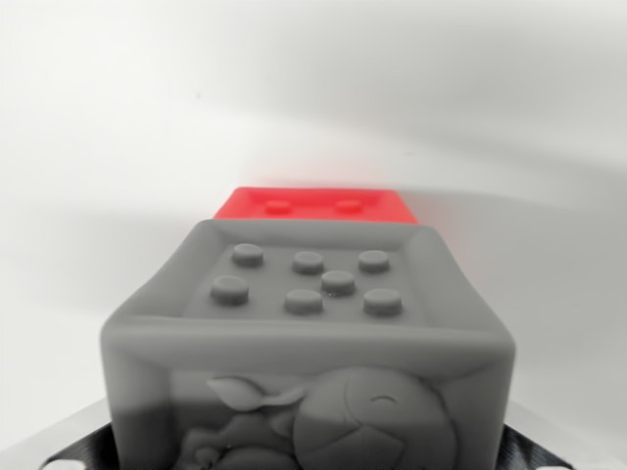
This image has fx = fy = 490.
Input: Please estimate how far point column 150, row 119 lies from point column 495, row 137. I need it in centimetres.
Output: Somewhere around 11.4 centimetres.
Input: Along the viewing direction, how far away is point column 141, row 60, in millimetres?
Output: Its depth is about 159 millimetres.
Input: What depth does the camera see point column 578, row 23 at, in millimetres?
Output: The depth is 154 millimetres.
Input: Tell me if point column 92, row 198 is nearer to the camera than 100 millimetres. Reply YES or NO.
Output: NO.
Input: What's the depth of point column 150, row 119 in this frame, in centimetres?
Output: It's 16.4 centimetres away.
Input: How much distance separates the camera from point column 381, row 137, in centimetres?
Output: I'd say 16.5 centimetres.
